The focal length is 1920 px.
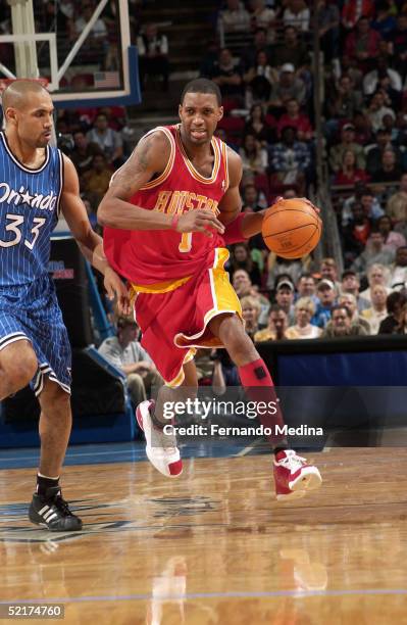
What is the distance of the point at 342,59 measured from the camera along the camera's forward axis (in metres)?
30.0

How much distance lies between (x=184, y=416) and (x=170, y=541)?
448 centimetres

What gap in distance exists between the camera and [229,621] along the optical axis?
5846 millimetres

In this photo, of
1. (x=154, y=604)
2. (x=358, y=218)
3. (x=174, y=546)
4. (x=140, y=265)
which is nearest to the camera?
(x=154, y=604)

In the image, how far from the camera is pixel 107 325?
1875 centimetres

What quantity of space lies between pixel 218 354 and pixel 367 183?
29.3ft

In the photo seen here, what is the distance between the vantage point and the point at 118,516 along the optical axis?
9.73 meters

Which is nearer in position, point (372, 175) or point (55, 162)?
point (55, 162)

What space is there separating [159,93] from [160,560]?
23.7 meters

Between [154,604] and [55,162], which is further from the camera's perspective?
[55,162]

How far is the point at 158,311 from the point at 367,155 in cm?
1721

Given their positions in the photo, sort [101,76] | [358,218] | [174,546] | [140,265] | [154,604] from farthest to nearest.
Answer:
1. [358,218]
2. [101,76]
3. [140,265]
4. [174,546]
5. [154,604]

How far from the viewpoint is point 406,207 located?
25163mm

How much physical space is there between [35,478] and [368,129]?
1629 centimetres

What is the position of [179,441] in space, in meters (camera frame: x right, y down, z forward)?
(-0.20, 1.06, 15.77)

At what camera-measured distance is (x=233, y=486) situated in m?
11.2

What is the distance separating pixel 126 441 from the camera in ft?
54.4

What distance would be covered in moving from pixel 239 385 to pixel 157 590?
10981 millimetres

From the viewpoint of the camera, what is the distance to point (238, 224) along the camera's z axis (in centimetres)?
1086

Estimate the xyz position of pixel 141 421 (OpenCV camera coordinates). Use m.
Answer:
(-0.36, 0.63, 11.18)

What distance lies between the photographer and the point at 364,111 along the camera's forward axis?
94.4 feet

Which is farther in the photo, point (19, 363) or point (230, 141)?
point (230, 141)

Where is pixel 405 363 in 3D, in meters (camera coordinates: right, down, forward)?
(1.66, 0.42, 15.83)
